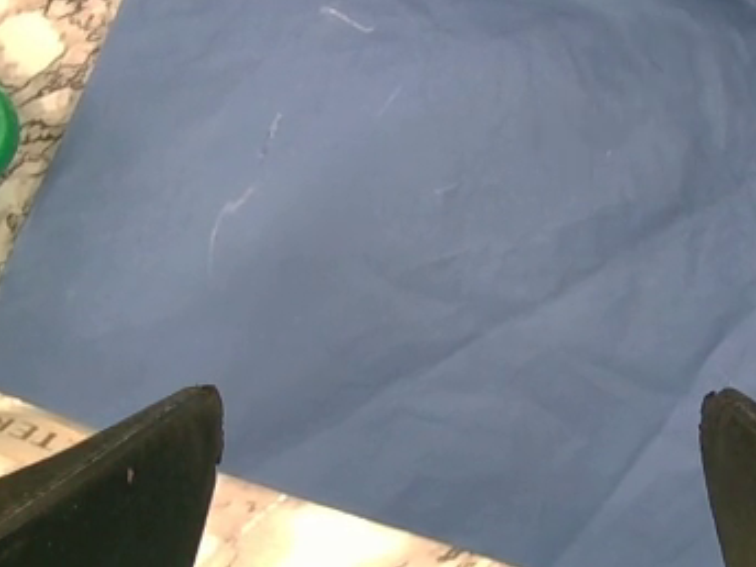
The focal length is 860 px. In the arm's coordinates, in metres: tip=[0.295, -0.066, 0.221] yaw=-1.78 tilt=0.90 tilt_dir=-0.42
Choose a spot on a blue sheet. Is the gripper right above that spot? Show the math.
Blue sheet: pixel (475, 152)
Where the gripper would land: (351, 347)
Gap right in the image ≈ 0.051 m
Gap up in the image ≈ 0.079 m
Image right, in the arm's axes = (cos(yaw), sin(yaw)) = (cos(-1.78), sin(-1.78)) = (-0.208, -0.978)
Image up, in the arm's axes = (-sin(yaw), cos(yaw)) = (0.978, -0.208)
Move = gap right * image right + gap up * image up = 0.051 * (-0.208, -0.978) + 0.079 * (0.978, -0.208) = (0.067, -0.066) m
Goal = tip + move = (0.295, -0.066) + (0.067, -0.066) = (0.362, -0.132) m
Length of the move = sqrt(0.067^2 + (-0.066)^2) = 0.094 m
Lined up (within 0.02 m)? 0.094 >= 0.02, so no
